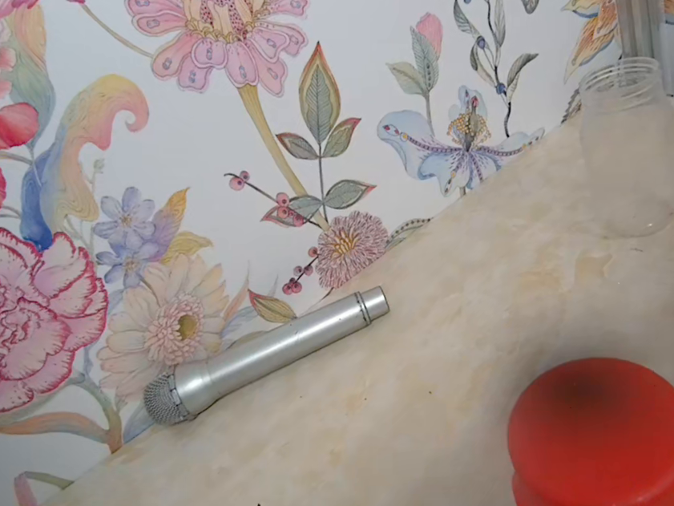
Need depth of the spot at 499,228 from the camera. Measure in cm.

54.1

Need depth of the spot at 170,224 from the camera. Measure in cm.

49.7

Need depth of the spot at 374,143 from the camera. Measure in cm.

56.1

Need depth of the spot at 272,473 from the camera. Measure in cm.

41.7

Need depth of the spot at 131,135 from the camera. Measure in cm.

46.7

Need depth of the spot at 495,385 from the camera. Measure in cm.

38.9

